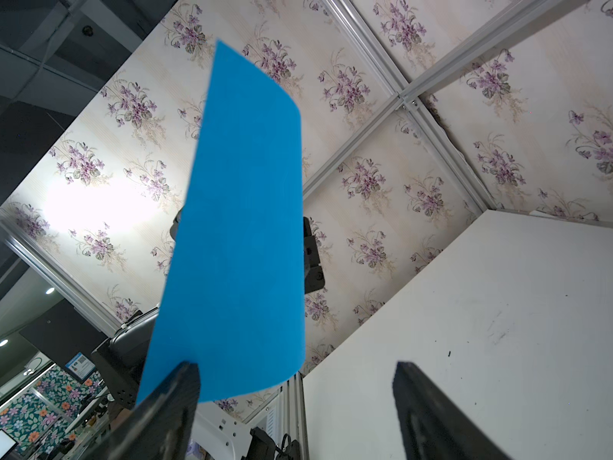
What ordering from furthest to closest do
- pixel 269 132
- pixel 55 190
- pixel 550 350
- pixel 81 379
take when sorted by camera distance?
pixel 81 379 → pixel 55 190 → pixel 550 350 → pixel 269 132

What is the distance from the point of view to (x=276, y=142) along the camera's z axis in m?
0.128

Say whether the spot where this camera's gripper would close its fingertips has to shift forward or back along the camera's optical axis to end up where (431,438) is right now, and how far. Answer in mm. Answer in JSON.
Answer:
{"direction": "back", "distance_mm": 25}

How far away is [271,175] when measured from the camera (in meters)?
0.124

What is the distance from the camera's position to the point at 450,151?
730mm

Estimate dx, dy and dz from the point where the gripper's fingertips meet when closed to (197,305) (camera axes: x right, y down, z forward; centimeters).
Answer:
(-3.6, -2.4, -0.1)

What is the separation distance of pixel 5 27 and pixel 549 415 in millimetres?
3188

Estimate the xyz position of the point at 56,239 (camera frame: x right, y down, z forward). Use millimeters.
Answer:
(-717, 24, 691)

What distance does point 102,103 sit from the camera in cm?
64.5

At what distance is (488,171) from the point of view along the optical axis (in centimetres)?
70.3

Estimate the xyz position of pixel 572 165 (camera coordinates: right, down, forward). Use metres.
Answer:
(0.485, -0.111, 0.502)

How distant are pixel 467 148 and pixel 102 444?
84.5 cm

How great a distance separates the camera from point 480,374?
0.450 meters

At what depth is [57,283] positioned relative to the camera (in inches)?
26.95

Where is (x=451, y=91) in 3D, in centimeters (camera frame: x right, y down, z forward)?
(33.4, -30.2, 62.1)

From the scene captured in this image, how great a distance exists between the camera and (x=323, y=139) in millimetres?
726

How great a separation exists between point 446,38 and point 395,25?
134 millimetres

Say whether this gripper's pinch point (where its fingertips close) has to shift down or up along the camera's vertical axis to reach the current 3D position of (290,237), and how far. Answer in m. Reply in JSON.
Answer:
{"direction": "up", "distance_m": 0.047}

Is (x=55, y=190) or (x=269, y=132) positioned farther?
(x=55, y=190)

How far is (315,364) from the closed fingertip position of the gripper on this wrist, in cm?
82.1

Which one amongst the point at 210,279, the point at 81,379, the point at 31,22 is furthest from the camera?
the point at 31,22

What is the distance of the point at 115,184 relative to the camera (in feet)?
2.252

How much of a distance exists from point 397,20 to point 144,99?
64.7 cm

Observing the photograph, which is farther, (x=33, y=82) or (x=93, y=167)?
(x=33, y=82)

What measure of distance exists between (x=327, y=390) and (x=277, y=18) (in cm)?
90.6

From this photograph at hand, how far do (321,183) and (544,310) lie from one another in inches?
20.63

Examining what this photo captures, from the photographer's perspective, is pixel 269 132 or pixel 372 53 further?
pixel 372 53
